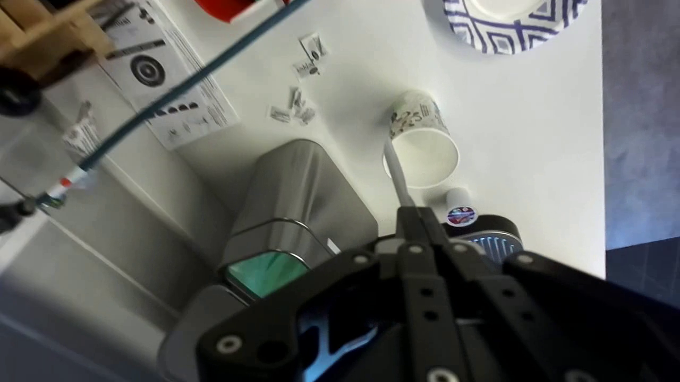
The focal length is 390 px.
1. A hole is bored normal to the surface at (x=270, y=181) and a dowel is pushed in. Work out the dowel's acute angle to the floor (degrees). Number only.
0
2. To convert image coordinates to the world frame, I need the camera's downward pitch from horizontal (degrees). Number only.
48
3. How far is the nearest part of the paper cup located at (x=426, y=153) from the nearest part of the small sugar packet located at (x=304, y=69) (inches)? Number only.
4
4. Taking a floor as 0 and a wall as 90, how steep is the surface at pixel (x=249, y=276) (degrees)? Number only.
76
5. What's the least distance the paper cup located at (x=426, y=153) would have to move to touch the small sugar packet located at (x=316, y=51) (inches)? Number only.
4
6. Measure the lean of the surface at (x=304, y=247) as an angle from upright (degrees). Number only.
4
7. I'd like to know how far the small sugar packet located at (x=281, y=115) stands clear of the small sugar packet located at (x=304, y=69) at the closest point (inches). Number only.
2
